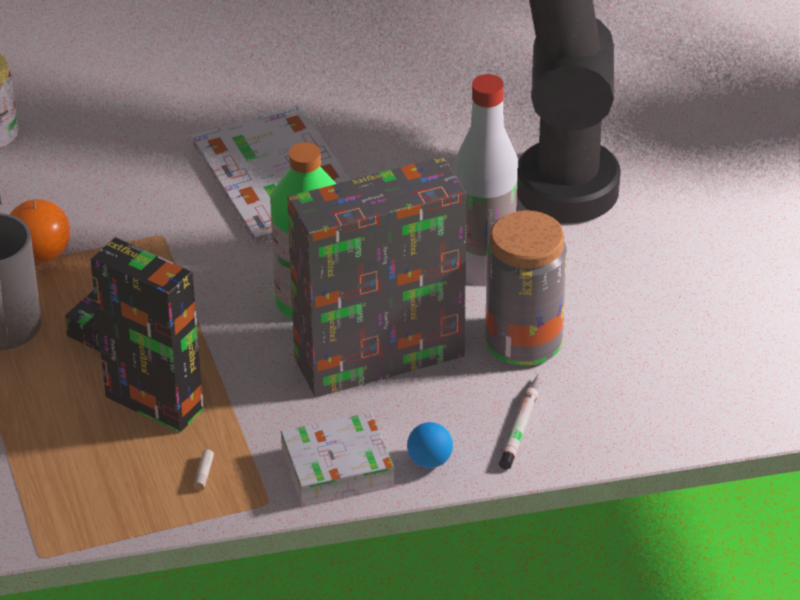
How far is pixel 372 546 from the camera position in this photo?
134.18 inches

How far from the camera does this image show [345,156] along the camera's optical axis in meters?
2.87

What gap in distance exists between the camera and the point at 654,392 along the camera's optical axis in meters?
2.60

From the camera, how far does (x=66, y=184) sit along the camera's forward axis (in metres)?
2.83

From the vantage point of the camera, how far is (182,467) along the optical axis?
252.8 centimetres

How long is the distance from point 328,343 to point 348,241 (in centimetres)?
12.2

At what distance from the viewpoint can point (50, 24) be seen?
3.04 m

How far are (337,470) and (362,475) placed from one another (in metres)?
0.02

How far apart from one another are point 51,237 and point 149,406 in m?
0.24

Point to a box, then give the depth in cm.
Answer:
[337, 459], 249.7 cm

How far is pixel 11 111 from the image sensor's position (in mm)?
2858

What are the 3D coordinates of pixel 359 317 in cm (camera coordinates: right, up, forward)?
(-3.8, -1.6, 254.9)

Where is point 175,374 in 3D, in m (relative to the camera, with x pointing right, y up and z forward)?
(-0.207, -0.069, 2.510)

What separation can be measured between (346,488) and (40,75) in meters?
0.72

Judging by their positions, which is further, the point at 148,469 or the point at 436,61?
the point at 436,61

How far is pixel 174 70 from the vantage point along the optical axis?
2.98 meters

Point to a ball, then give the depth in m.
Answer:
[429, 445], 2.497 m

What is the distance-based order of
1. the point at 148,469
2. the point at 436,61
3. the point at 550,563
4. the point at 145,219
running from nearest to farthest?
the point at 148,469 → the point at 145,219 → the point at 436,61 → the point at 550,563

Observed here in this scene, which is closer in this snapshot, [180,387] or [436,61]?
[180,387]
